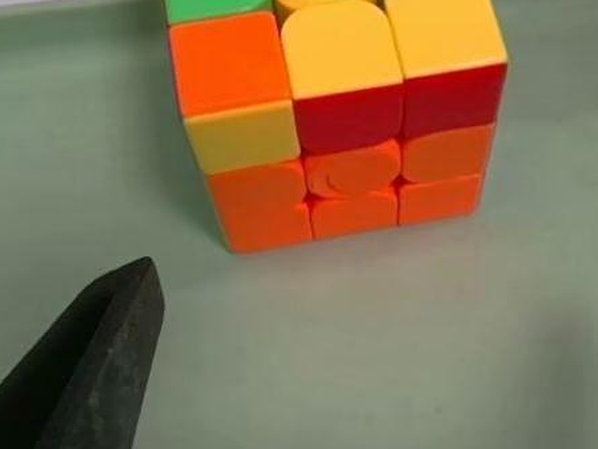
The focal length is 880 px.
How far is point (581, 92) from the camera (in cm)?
21.2
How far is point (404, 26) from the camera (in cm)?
14.9
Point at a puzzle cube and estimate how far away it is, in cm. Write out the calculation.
Position in the image: (332, 23)
Edges: (172, 63), (493, 9)
Span in pixels = sqrt((493 - 172)**2 + (63 - 9)**2) = 326 px
Physical span ~ 5.5 cm
Depth = focal length * physical span / span in pixels = 880 * 5.5 / 326 = 14.8 cm
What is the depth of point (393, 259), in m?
0.194
